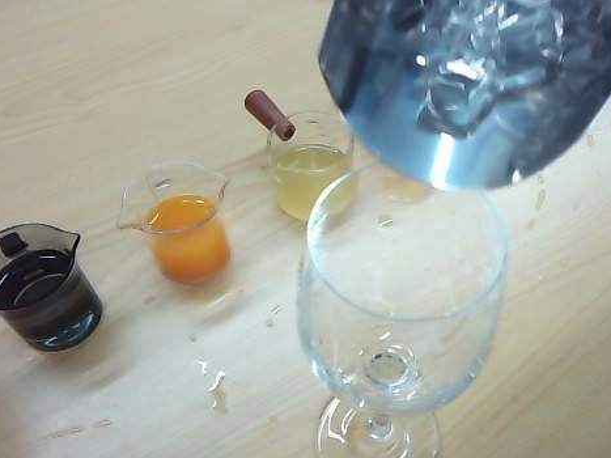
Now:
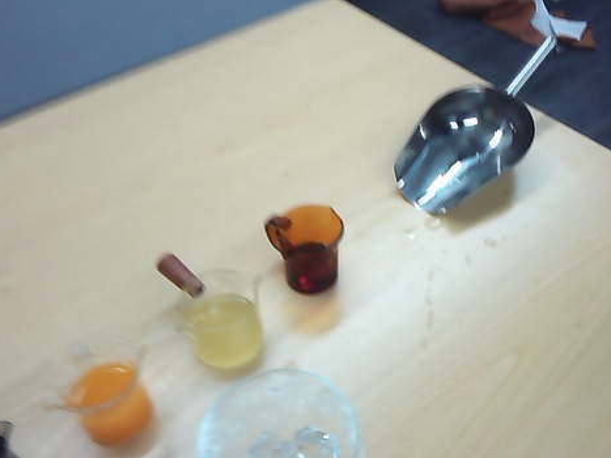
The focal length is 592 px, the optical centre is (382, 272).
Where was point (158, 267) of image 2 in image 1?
[246, 104]
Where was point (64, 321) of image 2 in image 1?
[142, 153]
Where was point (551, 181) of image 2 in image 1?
out of view
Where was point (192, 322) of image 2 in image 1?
[278, 165]
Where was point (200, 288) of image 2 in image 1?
[290, 130]
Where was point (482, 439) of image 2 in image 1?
[591, 331]
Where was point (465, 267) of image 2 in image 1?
[585, 148]
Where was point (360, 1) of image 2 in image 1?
out of view
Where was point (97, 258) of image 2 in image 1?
[179, 94]
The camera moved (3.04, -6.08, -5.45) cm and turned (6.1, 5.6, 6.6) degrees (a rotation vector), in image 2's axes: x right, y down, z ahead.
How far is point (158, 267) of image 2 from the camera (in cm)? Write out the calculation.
Match in image 1: (246, 104)
Lens distortion: small
Corrected for the turn = (246, 104) rotated by (-6.1, -5.6, -6.6) degrees = (172, 186)
Parallax in y = 186 − 267 = -81 px
Pixels from centre = 186 − 272 = -86 px
Depth = (focal length × move down − pixels from centre × move ahead) ÷ parallax = (592 × (-6.08) − (-86) × (-5.45)) ÷ (-81) = (-3599.36 − 468.7) ÷ (-81) = -4068.06 ÷ (-81) = 50.2 cm
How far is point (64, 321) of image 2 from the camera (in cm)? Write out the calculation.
Match in image 1: (142, 153)
Lens distortion: small
Corrected for the turn = (142, 153) rotated by (-6.1, -5.6, -6.6) degrees = (66, 246)
Parallax in y = 246 − 321 = -75 px
Pixels from centre = 246 − 272 = -26 px
Depth = (focal length × move down − pixels from centre × move ahead) ÷ parallax = (592 × (-6.08) − (-26) × (-5.45)) ÷ (-75) = (-3599.36 − 141.7) ÷ (-75) = -3741.06 ÷ (-75) = 49.9 cm
